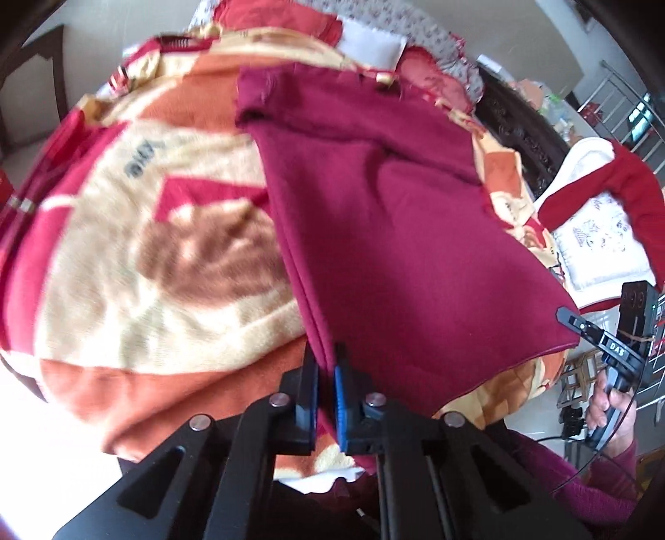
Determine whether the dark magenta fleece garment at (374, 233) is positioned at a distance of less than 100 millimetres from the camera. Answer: no
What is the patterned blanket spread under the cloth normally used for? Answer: Keeping warm in bed
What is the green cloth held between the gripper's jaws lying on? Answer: The cloth in the jaws is dark magenta, not green, and it lies on a patterned blanket.
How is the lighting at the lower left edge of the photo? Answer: It is very bright there, with the area washed out to white.
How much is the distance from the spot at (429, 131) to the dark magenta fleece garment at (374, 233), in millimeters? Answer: around 263 millimetres
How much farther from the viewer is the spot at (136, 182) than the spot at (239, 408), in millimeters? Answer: around 39 millimetres
